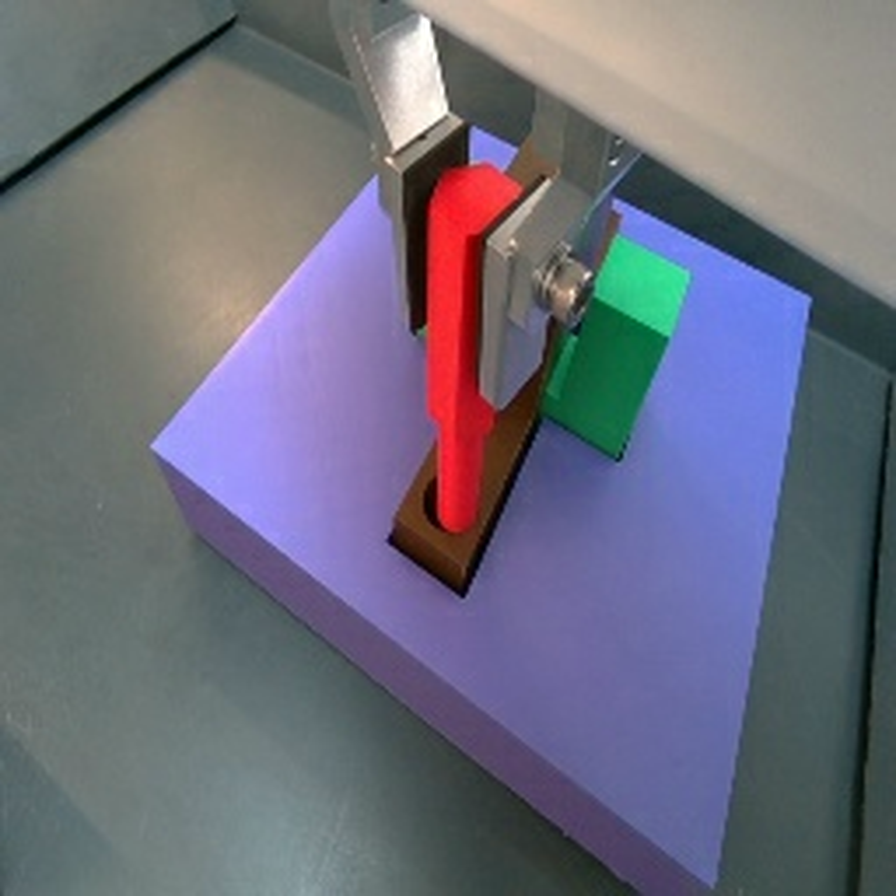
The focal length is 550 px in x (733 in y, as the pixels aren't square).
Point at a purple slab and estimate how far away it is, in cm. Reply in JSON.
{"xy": [596, 659], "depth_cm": 19.1}
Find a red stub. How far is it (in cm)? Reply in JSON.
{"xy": [463, 204], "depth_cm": 12.7}
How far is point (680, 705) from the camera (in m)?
0.19
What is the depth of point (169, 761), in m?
0.22
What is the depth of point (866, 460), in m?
0.31
